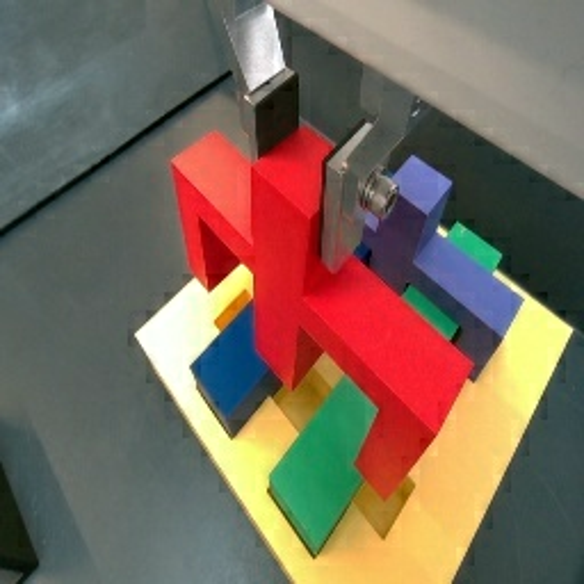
Question: Which sits further from the lens, the point at (329, 229) or the point at (329, 404)?
Answer: the point at (329, 404)

Question: The point at (471, 167) is how far from the camera? Answer in centimetres.
Answer: 33.2 centimeters

Question: the depth at the point at (372, 51)? Answer in centimetres.
Answer: 7.7 centimeters

Question: How far is the point at (329, 404) located from the point at (110, 313)? Answer in centimetres.
Answer: 23.4 centimeters

Question: Nearer to camera: the point at (341, 466), or the point at (110, 313)?
Answer: the point at (341, 466)

Question: From the camera, how far is the point at (420, 242)? Answer in centimetres.
Answer: 22.8 centimeters

